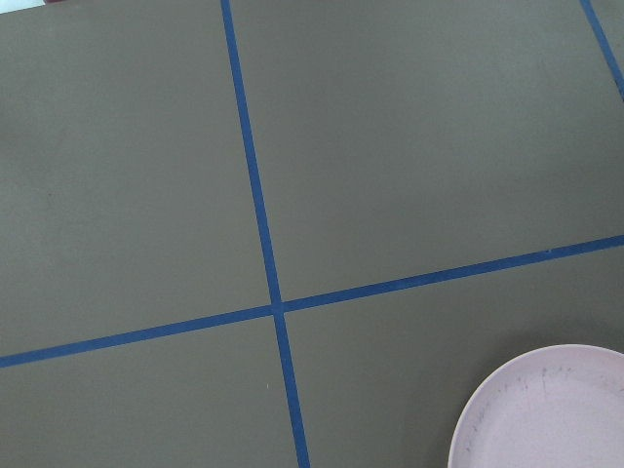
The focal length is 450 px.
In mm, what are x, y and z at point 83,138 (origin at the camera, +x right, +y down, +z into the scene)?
(-240, -102, 474)

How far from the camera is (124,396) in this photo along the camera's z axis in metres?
0.409

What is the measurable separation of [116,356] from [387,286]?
260 mm

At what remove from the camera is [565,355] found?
0.396m

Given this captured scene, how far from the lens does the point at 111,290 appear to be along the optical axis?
433 mm

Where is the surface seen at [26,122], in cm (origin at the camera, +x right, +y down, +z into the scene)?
(-30.4, -12.2, 48.1)

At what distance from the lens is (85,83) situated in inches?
19.32

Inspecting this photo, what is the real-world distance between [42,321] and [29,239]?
8.4 centimetres

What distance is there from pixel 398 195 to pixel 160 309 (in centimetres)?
25.4

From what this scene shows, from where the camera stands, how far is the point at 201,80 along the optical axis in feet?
1.600

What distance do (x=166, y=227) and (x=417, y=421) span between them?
297mm

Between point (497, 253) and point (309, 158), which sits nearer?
point (497, 253)

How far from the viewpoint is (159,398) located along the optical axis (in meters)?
0.408

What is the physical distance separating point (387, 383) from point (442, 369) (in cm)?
5.1

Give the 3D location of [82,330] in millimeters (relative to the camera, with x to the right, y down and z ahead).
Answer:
(-216, 87, 425)

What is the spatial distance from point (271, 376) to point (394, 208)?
0.650 ft

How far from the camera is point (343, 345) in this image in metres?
0.416

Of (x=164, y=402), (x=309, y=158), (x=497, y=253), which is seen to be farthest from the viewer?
(x=309, y=158)

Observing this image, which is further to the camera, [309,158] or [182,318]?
[309,158]

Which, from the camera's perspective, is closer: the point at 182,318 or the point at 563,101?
the point at 182,318

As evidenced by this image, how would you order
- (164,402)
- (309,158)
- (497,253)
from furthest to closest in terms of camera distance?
(309,158), (497,253), (164,402)

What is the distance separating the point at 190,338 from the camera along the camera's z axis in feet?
1.378

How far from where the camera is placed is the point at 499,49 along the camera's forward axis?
489mm
